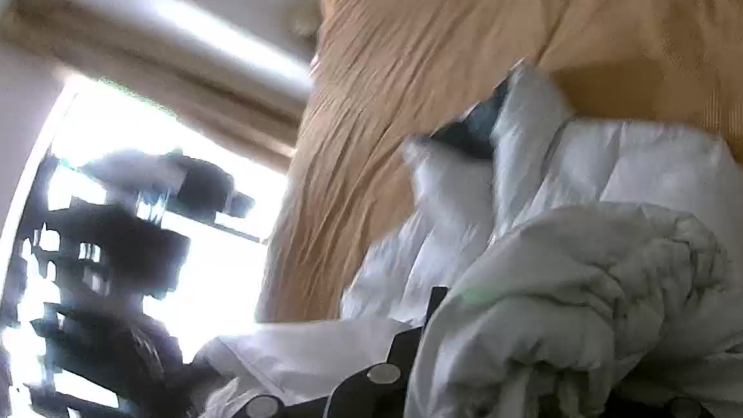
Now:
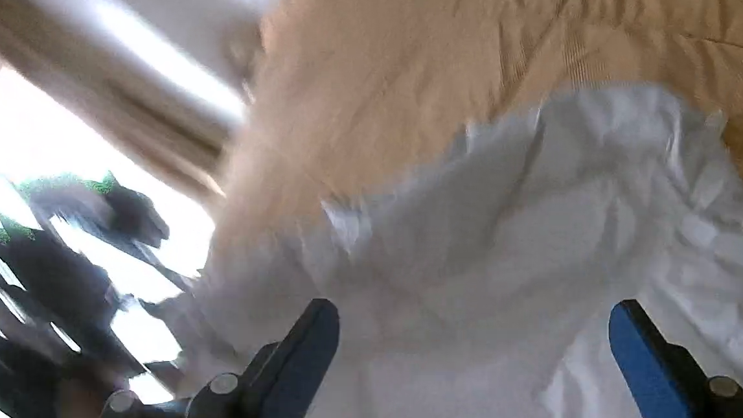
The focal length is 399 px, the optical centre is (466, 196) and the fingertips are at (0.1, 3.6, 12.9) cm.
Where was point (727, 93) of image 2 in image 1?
[724, 20]
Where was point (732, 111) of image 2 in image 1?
[728, 36]
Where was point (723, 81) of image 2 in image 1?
[721, 10]
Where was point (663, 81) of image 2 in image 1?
[671, 14]
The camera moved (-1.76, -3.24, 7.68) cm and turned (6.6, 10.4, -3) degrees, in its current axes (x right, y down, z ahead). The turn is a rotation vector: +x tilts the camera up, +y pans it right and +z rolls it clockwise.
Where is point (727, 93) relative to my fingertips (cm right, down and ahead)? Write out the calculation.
Same point in image 1: (724, 20)
Lens distortion: too large to triangulate
Depth ≈ 25.0 cm
Right of the camera ≈ 20.0 cm
Down from the camera ≈ -7.9 cm
From the fingertips = (right, down, depth) − fingertips = (20.0, -7.9, 25.0) − (0.1, 3.6, 12.9) = (19.9, -11.5, 12.1) cm
Would the fingertips close on that exact spot? no
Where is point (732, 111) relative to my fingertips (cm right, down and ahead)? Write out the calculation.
Same point in image 1: (728, 36)
Lens distortion: too large to triangulate
Depth ≈ 24.3 cm
Right of the camera ≈ 19.8 cm
Down from the camera ≈ -6.3 cm
From the fingertips = (right, down, depth) − fingertips = (19.8, -6.3, 24.3) − (0.1, 3.6, 12.9) = (19.7, -9.9, 11.4) cm
Would the fingertips close on that exact spot? no
